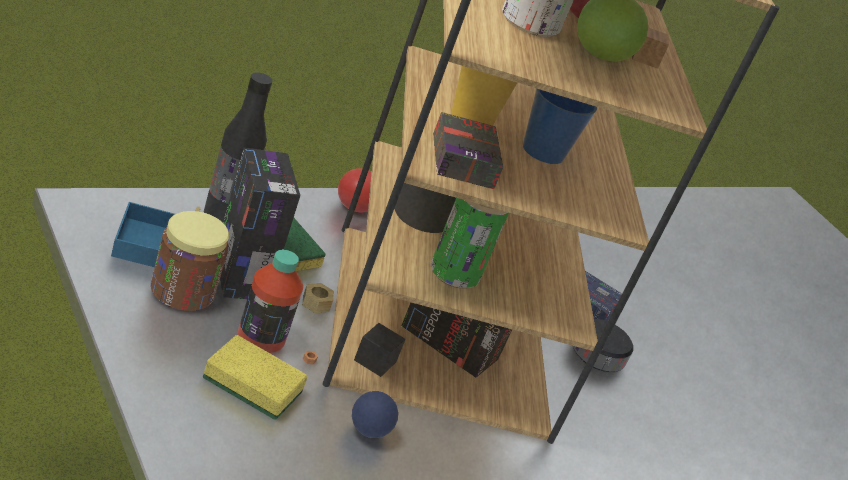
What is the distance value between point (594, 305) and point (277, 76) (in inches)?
77.88

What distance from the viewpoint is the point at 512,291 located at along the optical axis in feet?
4.98

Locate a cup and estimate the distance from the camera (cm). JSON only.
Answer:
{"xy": [555, 126], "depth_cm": 144.9}

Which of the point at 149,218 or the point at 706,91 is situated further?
the point at 706,91

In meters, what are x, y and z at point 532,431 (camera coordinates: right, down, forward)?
(0.141, 0.249, 1.556)

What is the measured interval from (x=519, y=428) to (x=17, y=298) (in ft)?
4.25

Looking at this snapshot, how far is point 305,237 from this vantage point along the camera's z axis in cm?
172.1

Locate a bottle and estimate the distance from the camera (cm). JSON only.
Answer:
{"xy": [272, 303], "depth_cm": 148.2}

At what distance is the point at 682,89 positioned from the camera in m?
1.40

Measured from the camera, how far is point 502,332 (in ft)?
5.22

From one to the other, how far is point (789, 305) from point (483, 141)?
2.935 ft

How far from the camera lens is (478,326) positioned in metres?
1.58

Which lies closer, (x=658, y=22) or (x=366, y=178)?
(x=658, y=22)

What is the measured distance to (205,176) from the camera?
3.01 meters

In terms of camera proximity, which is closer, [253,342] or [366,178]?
[253,342]

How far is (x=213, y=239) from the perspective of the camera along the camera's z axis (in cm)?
150.4

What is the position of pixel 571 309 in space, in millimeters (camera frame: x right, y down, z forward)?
(188, 89, 1527)

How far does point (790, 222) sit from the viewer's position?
2336mm

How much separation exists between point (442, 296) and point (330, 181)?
69.02 inches
